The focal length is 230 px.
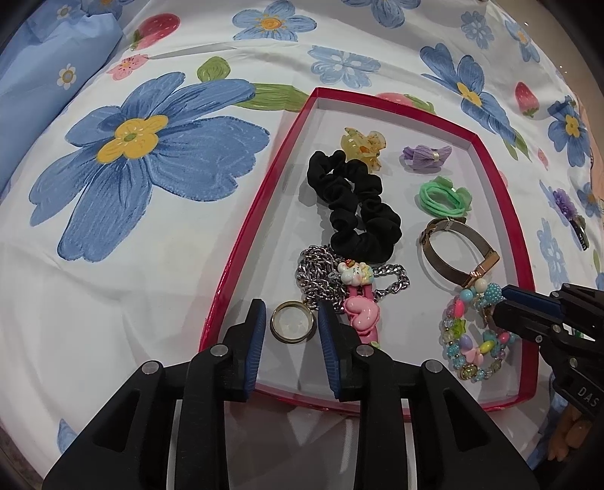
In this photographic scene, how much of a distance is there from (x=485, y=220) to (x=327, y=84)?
25.9 cm

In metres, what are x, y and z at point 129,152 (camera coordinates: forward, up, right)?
(0.169, 0.091, -0.154)

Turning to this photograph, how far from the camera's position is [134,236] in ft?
0.423

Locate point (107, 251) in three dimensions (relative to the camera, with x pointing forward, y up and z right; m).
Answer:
(0.121, -0.002, -0.123)

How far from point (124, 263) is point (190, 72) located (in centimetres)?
28.6

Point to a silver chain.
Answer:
[317, 275]

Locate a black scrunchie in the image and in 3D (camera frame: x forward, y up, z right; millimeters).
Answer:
[354,211], at (141, 23, 40)

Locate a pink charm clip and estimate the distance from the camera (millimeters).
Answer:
(360, 309), 113 millimeters

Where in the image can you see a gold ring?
(293, 321)

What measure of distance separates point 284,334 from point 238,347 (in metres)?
0.040

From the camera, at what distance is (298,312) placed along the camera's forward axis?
12.4cm

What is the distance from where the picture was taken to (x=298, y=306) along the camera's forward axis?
0.125 metres

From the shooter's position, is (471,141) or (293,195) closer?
(293,195)

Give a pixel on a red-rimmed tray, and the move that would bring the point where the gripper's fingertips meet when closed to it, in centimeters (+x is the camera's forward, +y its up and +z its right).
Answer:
[264, 188], offset (1.1, 7.2, -1.6)

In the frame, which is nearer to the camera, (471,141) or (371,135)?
(371,135)

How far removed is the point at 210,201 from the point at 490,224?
24.7cm

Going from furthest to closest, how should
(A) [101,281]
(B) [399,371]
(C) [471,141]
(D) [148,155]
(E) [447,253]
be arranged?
1. (C) [471,141]
2. (D) [148,155]
3. (E) [447,253]
4. (A) [101,281]
5. (B) [399,371]

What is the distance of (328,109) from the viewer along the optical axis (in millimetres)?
234

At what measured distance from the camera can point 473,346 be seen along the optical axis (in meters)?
0.107

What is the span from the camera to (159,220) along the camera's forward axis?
0.136m

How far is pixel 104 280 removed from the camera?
11.1cm

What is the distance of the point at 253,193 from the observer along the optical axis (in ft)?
0.523

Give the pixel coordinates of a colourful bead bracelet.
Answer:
[472, 339]
